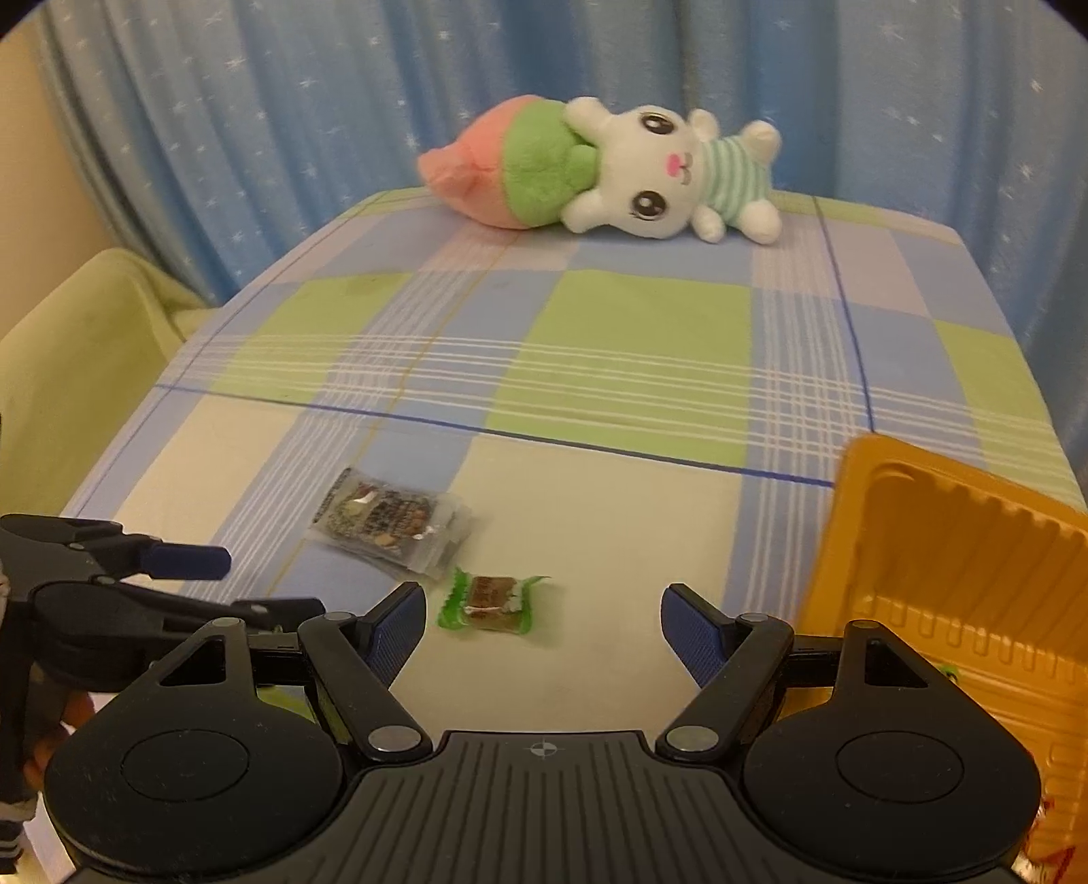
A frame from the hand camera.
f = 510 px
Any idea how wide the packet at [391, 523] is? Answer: 1.5 inches
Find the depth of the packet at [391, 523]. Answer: 9.3 inches
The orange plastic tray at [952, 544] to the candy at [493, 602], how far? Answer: 7.5 inches
